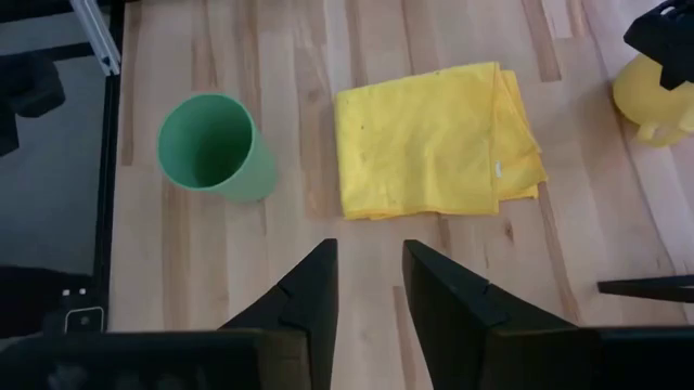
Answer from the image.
Is the yellow cloth at (439, 151) outside the sphere of radius 620 mm centered on the gripper fingertips? Nope
Seen in this image, does the gripper lie left or right of the green cup? Right
The yellow mug doesn't move. Which way, right or left, does the green cup need to travel in the image to reach it? Right
Considering only down and up in the image, which one backs the gripper off from the yellow mug? Down
